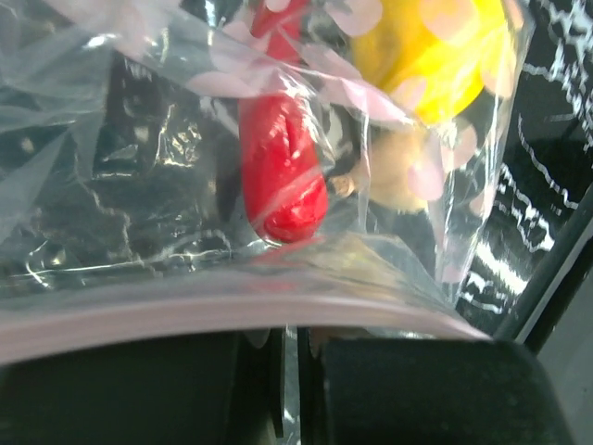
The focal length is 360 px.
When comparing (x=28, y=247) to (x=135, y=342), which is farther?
(x=28, y=247)

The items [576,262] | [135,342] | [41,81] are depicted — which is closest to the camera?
[135,342]

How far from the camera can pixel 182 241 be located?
184 millimetres

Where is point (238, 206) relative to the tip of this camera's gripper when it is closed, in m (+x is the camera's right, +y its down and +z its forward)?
(-0.029, -0.030, 0.040)

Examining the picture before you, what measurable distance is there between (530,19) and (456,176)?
0.130m

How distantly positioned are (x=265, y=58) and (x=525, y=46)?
0.192 m

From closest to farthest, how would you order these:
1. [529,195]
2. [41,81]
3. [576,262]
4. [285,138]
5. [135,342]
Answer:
[135,342] < [285,138] < [41,81] < [529,195] < [576,262]

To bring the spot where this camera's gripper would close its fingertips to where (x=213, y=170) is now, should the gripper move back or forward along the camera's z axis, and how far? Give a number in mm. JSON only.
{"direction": "forward", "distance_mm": 35}

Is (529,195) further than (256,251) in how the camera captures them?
Yes

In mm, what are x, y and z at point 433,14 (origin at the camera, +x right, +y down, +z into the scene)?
(63, -98, 166)

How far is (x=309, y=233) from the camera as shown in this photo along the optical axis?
13.7 cm

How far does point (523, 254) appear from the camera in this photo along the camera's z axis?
258mm

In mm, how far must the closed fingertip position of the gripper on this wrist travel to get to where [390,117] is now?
85

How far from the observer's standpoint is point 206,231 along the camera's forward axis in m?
0.186

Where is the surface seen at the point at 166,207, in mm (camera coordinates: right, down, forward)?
(-65, -9, 179)

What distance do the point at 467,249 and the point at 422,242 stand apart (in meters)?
0.046

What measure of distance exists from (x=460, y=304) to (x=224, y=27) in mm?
221

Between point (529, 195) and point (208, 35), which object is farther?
point (529, 195)

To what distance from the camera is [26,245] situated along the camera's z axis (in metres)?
0.162

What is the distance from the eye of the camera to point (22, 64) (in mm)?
158

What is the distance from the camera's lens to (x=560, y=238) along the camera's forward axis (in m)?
0.268

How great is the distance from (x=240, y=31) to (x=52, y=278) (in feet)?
0.493

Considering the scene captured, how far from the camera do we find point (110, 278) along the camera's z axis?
0.174 m

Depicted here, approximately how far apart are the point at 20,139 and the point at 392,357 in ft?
0.612

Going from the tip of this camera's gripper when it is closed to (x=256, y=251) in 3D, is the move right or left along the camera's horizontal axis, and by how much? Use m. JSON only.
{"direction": "left", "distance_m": 0.020}

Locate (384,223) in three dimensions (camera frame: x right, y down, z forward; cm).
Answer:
(4.7, -0.1, 19.6)

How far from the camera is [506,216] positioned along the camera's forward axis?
25.0 cm
